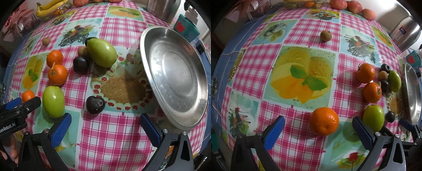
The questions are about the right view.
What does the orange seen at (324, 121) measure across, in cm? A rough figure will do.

4

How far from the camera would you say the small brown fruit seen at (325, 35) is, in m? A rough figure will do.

0.13

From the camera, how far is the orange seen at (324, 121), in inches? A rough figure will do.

4

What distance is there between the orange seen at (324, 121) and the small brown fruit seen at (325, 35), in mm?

153

